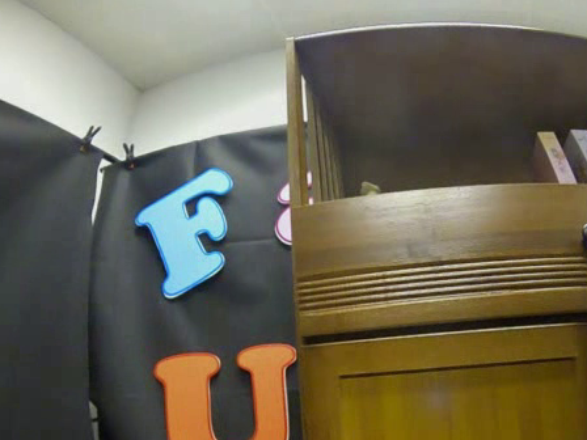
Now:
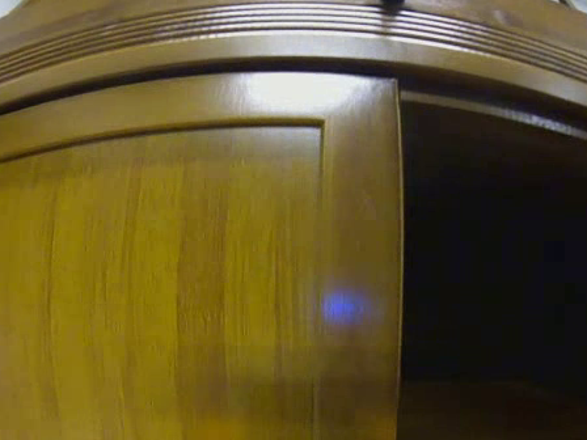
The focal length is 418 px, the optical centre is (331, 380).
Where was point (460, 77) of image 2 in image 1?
out of view
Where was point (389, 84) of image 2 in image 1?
out of view
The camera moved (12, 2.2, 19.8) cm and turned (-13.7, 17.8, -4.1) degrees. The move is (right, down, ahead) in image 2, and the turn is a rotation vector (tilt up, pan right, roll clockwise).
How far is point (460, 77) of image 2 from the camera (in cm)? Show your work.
Match in image 1: out of view, so can't triangulate
Depth by eye ≈ 13.9 cm
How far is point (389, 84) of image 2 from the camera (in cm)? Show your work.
Match in image 1: out of view, so can't triangulate
Depth by eye ≈ 13.2 cm
